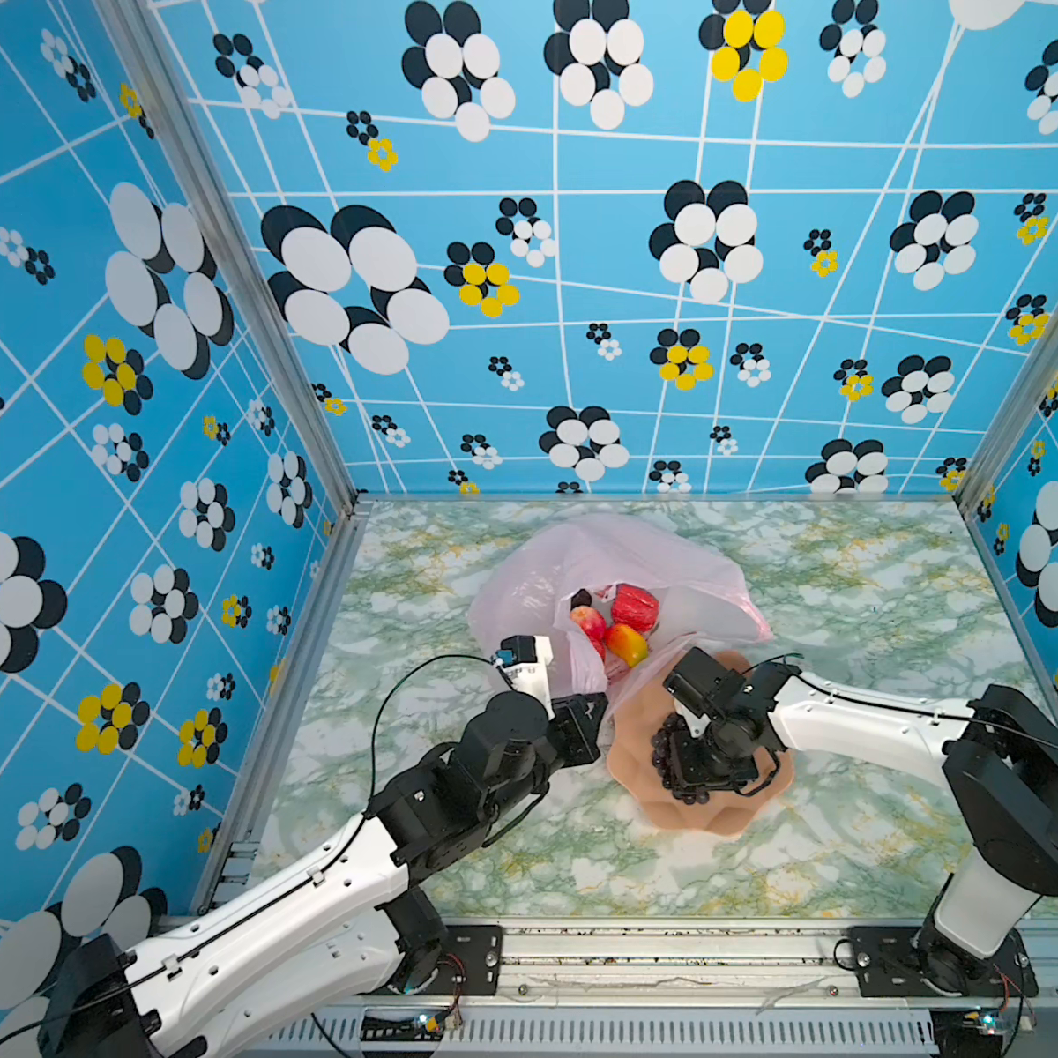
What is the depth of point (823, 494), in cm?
127.6
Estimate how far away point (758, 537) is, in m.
1.171
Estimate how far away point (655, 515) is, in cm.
120.1
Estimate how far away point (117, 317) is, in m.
0.715
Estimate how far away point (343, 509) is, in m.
1.256
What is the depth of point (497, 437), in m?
1.174
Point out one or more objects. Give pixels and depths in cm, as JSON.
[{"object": "pink red apple", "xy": [586, 618], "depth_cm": 99.6}, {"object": "aluminium base rail", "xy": [569, 988], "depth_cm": 73.6}]
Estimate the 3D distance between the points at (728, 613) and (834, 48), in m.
0.666
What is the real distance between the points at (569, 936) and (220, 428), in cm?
81.4
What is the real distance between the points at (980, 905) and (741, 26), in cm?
93.6
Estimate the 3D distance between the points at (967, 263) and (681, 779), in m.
0.818
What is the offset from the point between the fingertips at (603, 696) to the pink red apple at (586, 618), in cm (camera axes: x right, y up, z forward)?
-3.0, 6.9, 23.8
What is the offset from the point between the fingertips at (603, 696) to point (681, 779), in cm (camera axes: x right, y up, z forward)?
9.1, -9.8, 0.5
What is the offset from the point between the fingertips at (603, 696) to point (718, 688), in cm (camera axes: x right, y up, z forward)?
12.7, 1.9, -4.5
